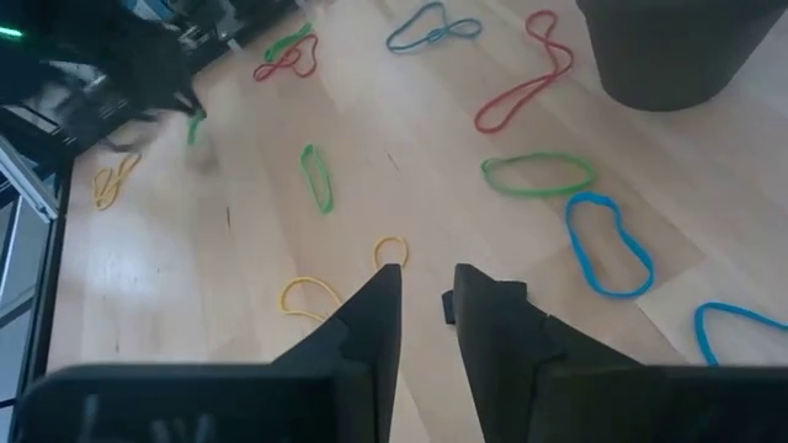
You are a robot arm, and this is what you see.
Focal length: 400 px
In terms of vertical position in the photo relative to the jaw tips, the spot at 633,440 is further down.
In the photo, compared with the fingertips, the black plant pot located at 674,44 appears higher.
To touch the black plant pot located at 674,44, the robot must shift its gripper 13.9 centimeters to the right, 6.8 centimeters up and 13.7 centimeters forward.
